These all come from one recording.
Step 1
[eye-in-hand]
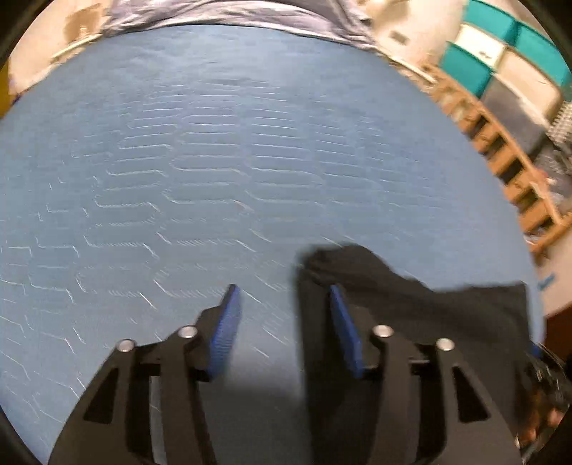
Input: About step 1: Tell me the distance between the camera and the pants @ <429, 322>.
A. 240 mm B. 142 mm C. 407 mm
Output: B
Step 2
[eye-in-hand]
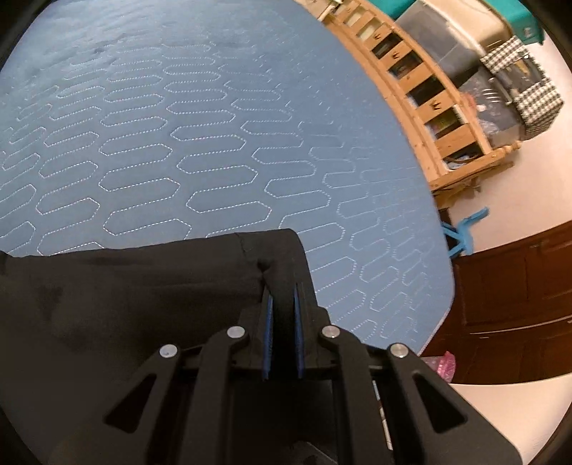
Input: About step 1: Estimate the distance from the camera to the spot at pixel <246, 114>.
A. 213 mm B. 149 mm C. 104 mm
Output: A
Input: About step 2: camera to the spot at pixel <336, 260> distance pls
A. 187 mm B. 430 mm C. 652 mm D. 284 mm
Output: A
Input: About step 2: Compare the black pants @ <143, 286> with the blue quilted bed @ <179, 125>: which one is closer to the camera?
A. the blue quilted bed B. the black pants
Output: B
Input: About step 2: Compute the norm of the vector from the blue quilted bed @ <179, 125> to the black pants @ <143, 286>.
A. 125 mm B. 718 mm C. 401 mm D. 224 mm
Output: A
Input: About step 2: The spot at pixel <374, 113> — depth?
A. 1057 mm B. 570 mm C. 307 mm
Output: C
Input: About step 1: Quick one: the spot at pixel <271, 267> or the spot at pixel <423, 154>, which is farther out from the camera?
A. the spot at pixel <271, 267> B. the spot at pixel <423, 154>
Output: B
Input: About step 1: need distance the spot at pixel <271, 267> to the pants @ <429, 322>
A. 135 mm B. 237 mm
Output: A
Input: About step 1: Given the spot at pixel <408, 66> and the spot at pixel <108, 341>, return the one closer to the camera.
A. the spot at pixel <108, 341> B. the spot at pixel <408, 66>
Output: A
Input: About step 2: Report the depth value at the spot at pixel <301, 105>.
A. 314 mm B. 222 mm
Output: B
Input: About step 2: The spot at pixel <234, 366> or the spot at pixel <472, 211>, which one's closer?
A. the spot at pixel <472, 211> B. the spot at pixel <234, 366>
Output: B
